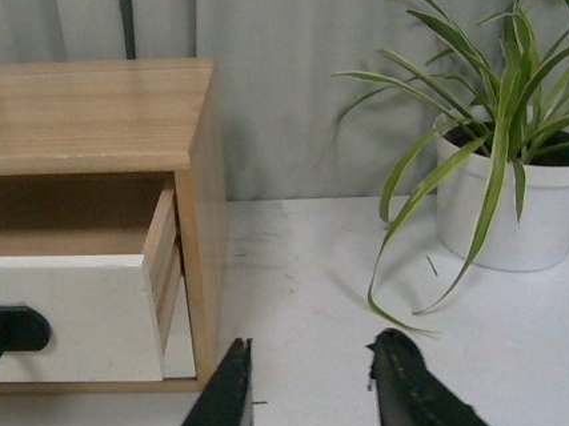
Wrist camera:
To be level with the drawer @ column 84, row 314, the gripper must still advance 12.9 cm.
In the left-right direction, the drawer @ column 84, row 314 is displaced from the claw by 8.8 cm left.
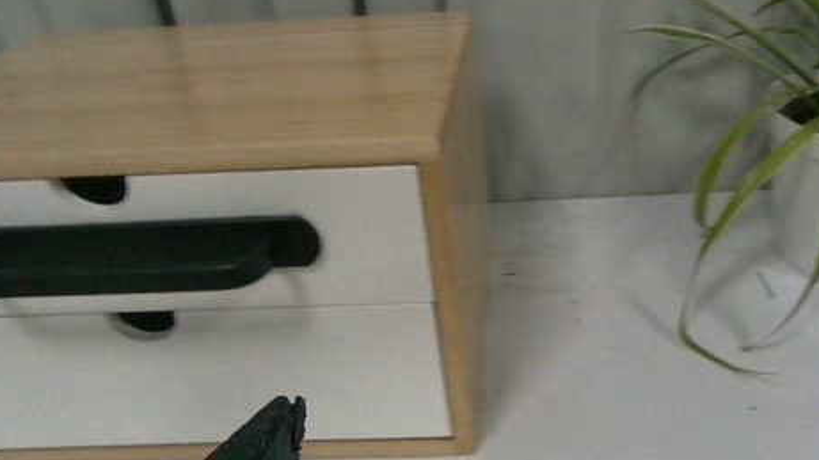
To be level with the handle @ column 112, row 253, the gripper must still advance 21.8 cm.
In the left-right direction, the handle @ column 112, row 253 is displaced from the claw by 19.9 cm left.
